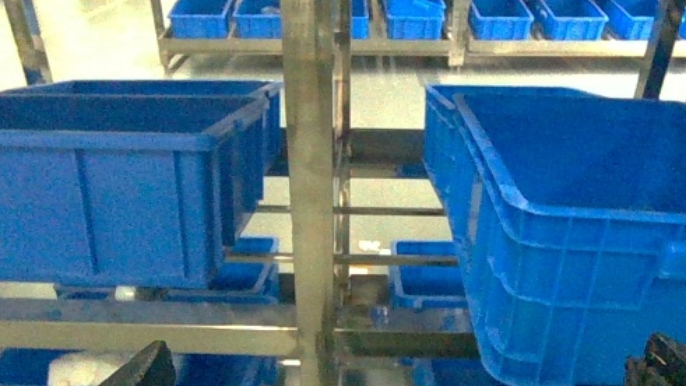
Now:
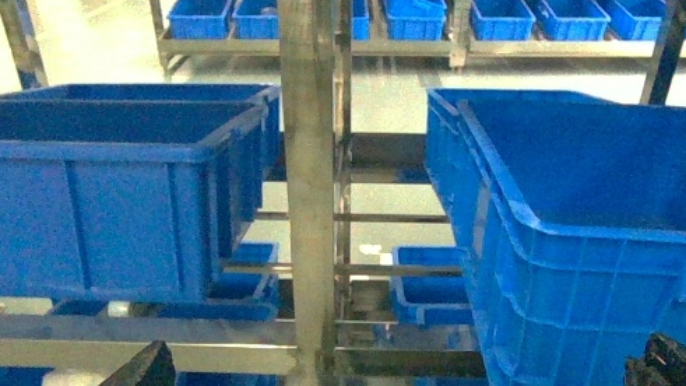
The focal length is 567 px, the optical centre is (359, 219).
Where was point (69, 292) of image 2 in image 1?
[77, 277]
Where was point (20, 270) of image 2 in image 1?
[30, 256]
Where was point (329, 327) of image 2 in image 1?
[328, 310]
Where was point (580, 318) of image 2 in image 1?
[567, 295]
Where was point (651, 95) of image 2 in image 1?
[644, 92]
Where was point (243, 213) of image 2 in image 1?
[245, 203]
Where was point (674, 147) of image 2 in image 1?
[664, 140]
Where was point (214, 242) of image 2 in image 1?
[218, 229]
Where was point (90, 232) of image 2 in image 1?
[98, 219]
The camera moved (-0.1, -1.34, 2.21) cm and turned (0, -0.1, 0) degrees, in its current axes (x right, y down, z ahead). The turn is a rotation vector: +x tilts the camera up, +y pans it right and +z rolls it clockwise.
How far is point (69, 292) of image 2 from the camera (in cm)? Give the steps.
Match in image 1: (77, 277)
Lens distortion: small
With the camera's turn undone = (77, 277) rotated by (0, 0.1, 0) degrees = (78, 277)
Shift in y = 277 - 292 = -15 px
Pixels from centre = 277 - 219 = 58 px
Depth = (focal length * move down - pixels from centre * move ahead) / shift = (567 * (-1.34) - 58 * 2.21) / (-15) = (-759.78 - 128.18) / (-15) = -887.96 / (-15) = 59.2 cm
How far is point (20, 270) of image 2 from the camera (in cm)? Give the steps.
Match in image 1: (30, 256)
Lens distortion: small
With the camera's turn undone = (30, 256) rotated by (0, 0.1, 0) degrees = (31, 256)
Shift in y = 256 - 270 = -14 px
Pixels from centre = 256 - 219 = 37 px
Depth = (focal length * move down - pixels from centre * move ahead) / shift = (567 * (-1.34) - 37 * 2.21) / (-14) = (-759.78 - 81.77) / (-14) = -841.55 / (-14) = 60.1 cm
